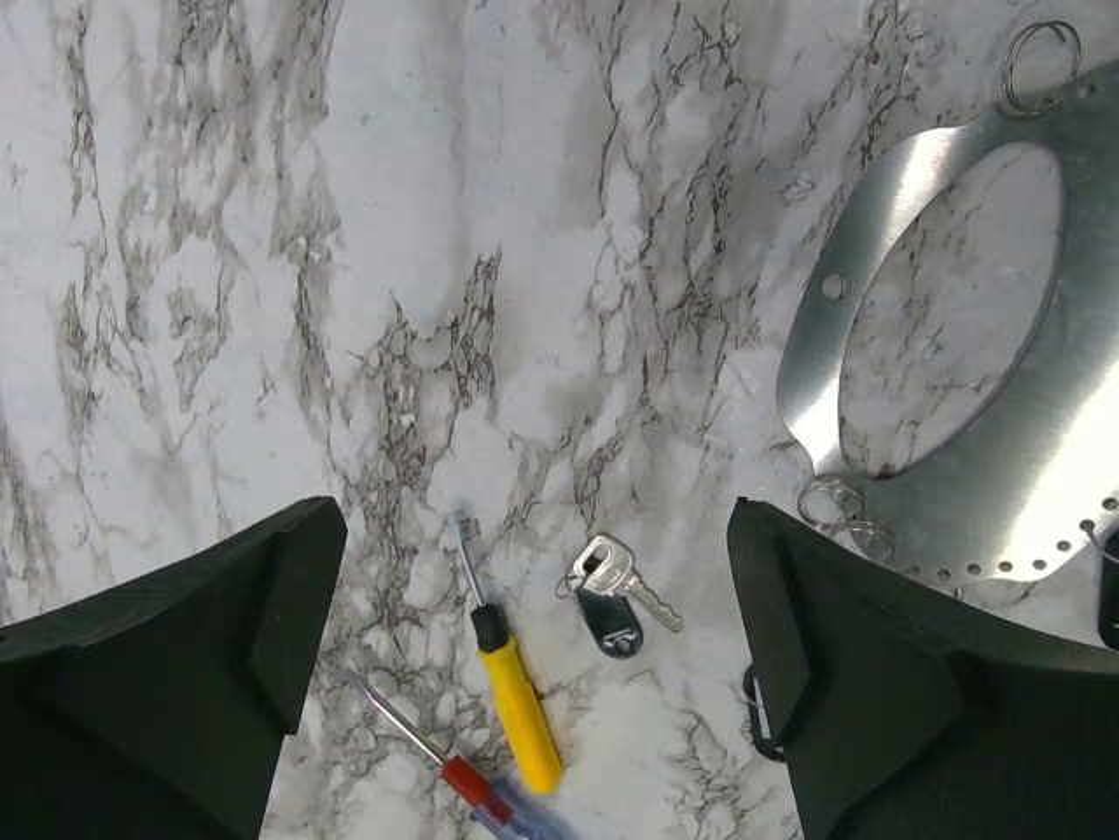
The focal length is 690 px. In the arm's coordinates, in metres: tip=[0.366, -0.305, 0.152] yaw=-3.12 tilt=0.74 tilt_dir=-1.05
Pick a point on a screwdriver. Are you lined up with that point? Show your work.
Screwdriver: at (516, 700)
Going straight down, the gripper lands at: (684, 401)
Offset right in the image ≈ -0.073 m
Offset up in the image ≈ -0.148 m
Image right, in the arm's axes = (cos(yaw), sin(yaw)) = (cos(-3.12), sin(-3.12)) = (-1.000, -0.022)
Image up, in the arm's axes = (-sin(yaw), cos(yaw)) = (0.022, -1.000)
Move = offset right * image right + offset up * image up = -0.073 * (-1.000, -0.022) + (-0.148) * (0.022, -1.000) = (0.070, 0.150) m
New position = tip + move = (0.366, -0.305) + (0.070, 0.150) = (0.436, -0.155) m
Length of the move = sqrt(0.070^2 + 0.150^2) = 0.166 m
Lined up (within 0.02 m)? 0.166 >= 0.02, so no
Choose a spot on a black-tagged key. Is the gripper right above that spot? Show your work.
Black-tagged key: at (612, 604)
Going straight down, the gripper lands at: (684, 401)
Offset right in the image ≈ -0.029 m
Offset up in the image ≈ -0.092 m
Image right, in the arm's axes = (cos(yaw), sin(yaw)) = (cos(-3.12), sin(-3.12)) = (-1.000, -0.022)
Image up, in the arm's axes = (-sin(yaw), cos(yaw)) = (0.022, -1.000)
Move = offset right * image right + offset up * image up = -0.029 * (-1.000, -0.022) + (-0.092) * (0.022, -1.000) = (0.027, 0.093) m
New position = tip + move = (0.366, -0.305) + (0.027, 0.093) = (0.393, -0.212) m
Length of the move = sqrt(0.027^2 + 0.093^2) = 0.097 m
Lined up (within 0.02 m)? 0.097 >= 0.02, so no
